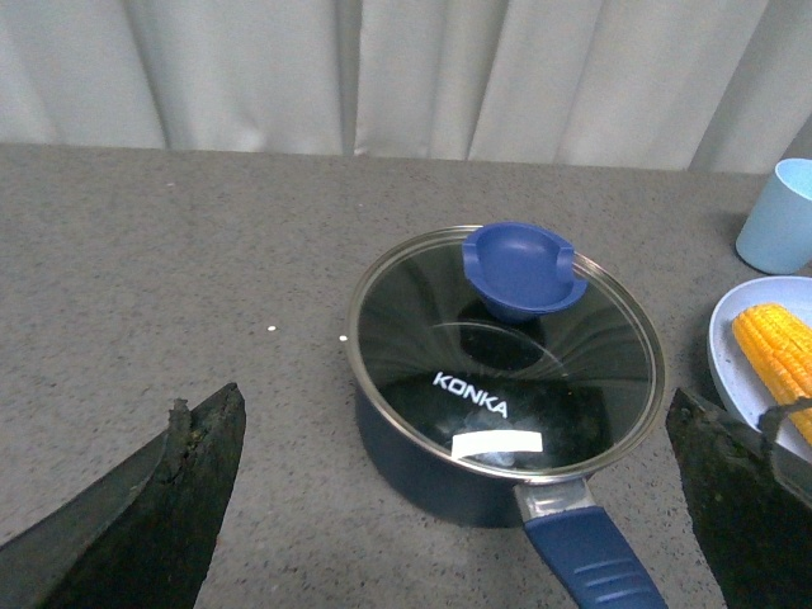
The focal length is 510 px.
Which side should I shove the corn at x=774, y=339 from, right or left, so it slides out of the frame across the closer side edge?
left
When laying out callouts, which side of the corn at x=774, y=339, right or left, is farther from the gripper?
right
